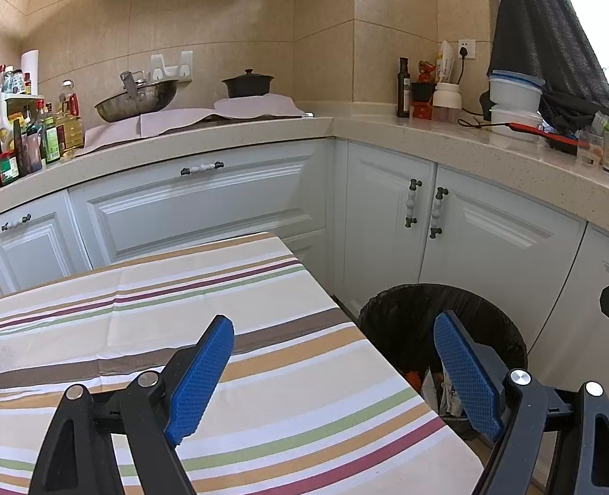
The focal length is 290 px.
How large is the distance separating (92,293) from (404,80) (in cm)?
110.3

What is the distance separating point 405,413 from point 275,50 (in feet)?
4.708

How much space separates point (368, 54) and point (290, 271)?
0.861 m

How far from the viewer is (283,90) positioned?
1.255 meters

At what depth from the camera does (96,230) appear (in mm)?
658

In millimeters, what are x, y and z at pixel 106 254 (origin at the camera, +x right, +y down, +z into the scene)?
(-575, 24, 699)

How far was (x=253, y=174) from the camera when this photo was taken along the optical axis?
31.85 inches

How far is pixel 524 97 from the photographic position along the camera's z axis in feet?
1.887

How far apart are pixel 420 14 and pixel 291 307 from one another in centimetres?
122.1

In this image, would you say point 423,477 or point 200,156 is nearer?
point 423,477

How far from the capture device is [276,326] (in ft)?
1.066

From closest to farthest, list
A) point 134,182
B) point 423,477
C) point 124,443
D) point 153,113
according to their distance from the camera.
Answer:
point 423,477, point 124,443, point 134,182, point 153,113

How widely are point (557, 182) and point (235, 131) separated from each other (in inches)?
28.62

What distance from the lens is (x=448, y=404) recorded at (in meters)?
0.410

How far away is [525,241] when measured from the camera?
1.350ft

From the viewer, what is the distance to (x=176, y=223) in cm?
76.8

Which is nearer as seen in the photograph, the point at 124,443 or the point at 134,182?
the point at 124,443

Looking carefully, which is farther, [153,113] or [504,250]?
[153,113]

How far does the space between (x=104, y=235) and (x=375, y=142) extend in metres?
0.774

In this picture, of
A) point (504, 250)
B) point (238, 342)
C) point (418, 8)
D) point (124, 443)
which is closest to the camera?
point (124, 443)

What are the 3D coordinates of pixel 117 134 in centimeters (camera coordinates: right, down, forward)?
(-55.7, -32.2, 67.6)

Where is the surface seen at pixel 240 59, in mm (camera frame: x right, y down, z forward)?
(-310, -844, 1098)

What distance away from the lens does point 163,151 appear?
2.140 ft
